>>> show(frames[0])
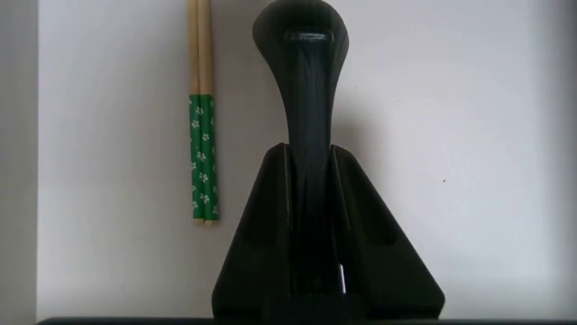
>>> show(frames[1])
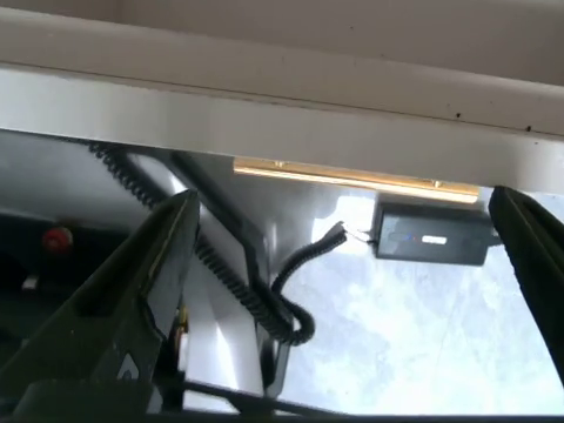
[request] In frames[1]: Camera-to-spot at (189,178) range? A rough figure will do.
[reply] I'd say 495 mm.
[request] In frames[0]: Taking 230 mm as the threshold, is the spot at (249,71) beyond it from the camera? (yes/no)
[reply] no
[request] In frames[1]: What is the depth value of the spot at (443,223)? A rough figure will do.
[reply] Depth: 721 mm.
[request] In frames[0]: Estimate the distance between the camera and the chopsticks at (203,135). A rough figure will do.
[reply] Estimated at 177 mm.
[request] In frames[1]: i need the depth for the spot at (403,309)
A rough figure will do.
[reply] Roughly 844 mm from the viewpoint.
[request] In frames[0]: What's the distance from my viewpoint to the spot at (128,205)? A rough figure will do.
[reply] Looks like 183 mm.
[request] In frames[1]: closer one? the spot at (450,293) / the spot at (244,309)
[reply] Pretty sure it's the spot at (244,309).
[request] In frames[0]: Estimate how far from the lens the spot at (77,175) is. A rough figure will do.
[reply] Estimated at 182 mm.
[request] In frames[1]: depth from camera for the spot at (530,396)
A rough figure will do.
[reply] 912 mm, roughly.
